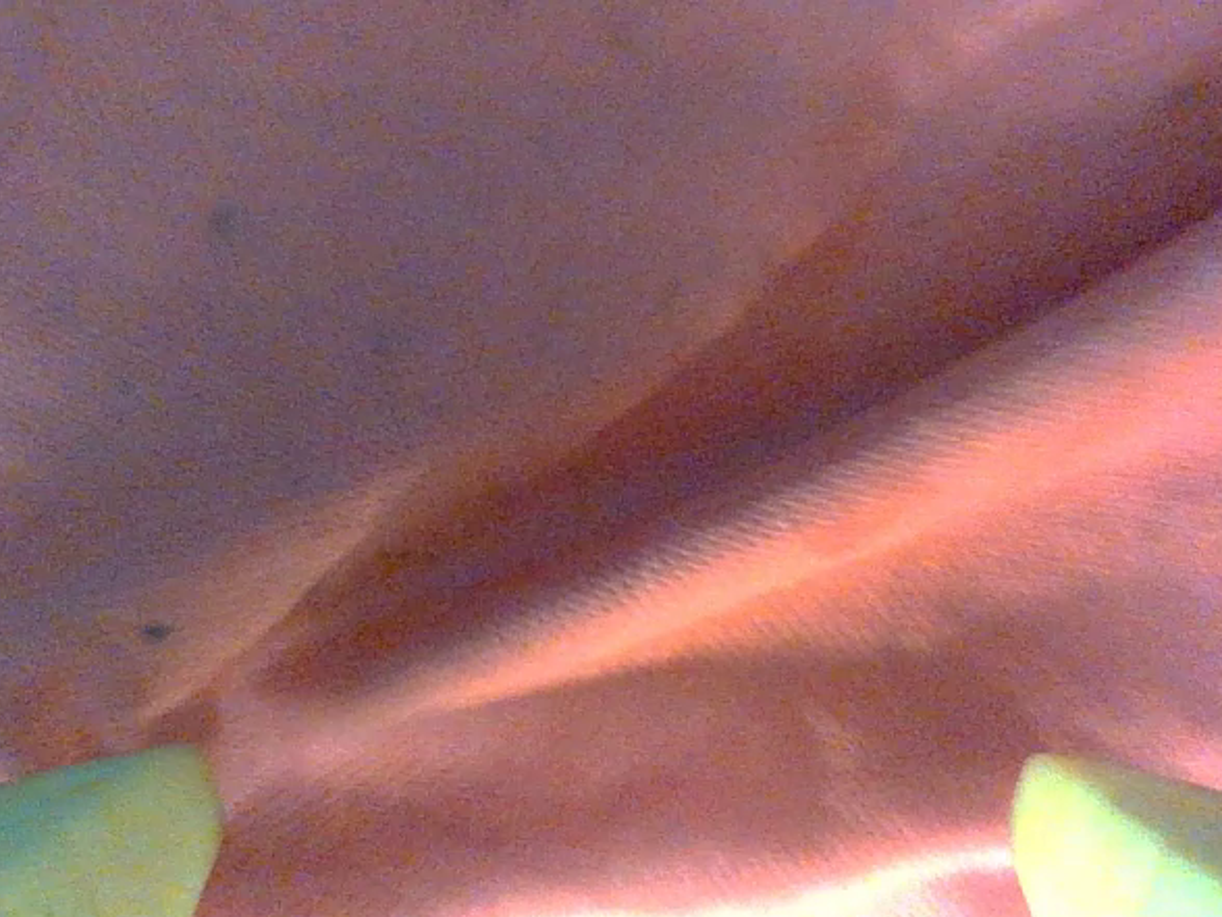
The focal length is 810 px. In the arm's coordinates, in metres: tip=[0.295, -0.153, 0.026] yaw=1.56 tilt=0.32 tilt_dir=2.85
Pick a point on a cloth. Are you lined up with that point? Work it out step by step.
Cloth: at (620, 446)
Spot straight below the gripper: (599, 733)
Gap right in the image: about 0.003 m
Gap up in the image: about 0.039 m
Image right, in the arm's axes = (cos(yaw), sin(yaw)) = (cos(1.56), sin(1.56)) = (0.011, 1.000)
Image up, in the arm's axes = (-sin(yaw), cos(yaw)) = (-1.000, 0.011)
Move = gap right * image right + gap up * image up = 0.003 * (0.011, 1.000) + 0.039 * (-1.000, 0.011) = (-0.039, 0.003) m
New position = tip + move = (0.295, -0.153) + (-0.039, 0.003) = (0.256, -0.150) m
Distance to move = sqrt((-0.039)^2 + 0.003^2) = 0.039 m
Lined up (within 0.02 m)? 0.039 >= 0.02, so no
